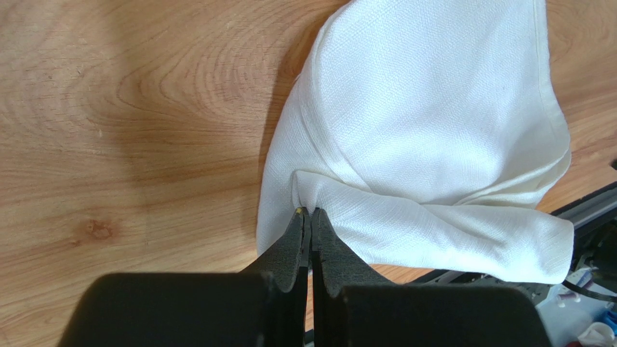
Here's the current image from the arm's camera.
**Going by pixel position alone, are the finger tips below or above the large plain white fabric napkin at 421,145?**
below

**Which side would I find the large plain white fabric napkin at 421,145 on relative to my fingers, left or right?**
right

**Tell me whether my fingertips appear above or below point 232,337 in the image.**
above

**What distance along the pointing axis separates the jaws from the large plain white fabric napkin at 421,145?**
54 millimeters

